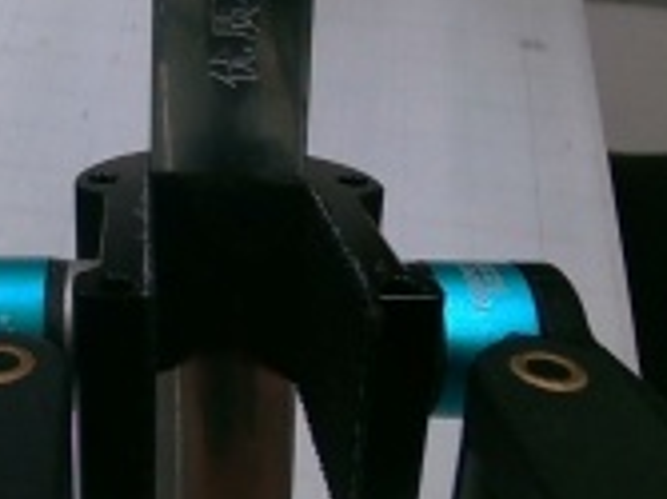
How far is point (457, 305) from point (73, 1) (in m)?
0.326

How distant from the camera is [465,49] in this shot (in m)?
0.377

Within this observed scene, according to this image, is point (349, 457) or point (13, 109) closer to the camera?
point (349, 457)

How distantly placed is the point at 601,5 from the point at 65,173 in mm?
1140

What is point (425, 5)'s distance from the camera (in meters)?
0.387

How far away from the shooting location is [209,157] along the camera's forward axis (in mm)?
97

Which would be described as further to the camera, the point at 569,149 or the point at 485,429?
the point at 569,149

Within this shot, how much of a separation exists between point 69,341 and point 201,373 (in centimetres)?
2.4

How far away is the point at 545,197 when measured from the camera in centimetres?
34.2

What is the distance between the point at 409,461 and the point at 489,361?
13mm

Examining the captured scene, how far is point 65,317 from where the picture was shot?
7.7 cm

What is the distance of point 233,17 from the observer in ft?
0.316

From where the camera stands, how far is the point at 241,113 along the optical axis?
98mm

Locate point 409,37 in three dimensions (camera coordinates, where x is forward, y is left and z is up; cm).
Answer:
(37.7, -3.0, 9.0)

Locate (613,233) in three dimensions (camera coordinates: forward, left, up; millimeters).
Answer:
(337, -96, 7)

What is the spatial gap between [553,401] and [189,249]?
0.137 ft

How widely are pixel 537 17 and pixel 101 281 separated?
34.9cm

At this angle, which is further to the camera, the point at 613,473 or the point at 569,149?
the point at 569,149

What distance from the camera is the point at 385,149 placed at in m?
0.343

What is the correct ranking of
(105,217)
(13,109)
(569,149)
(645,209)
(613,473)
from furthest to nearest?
(645,209)
(569,149)
(13,109)
(105,217)
(613,473)

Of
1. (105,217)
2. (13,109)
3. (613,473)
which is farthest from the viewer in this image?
(13,109)

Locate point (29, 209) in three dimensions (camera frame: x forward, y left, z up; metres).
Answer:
(0.306, 0.111, 0.014)

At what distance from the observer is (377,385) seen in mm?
80
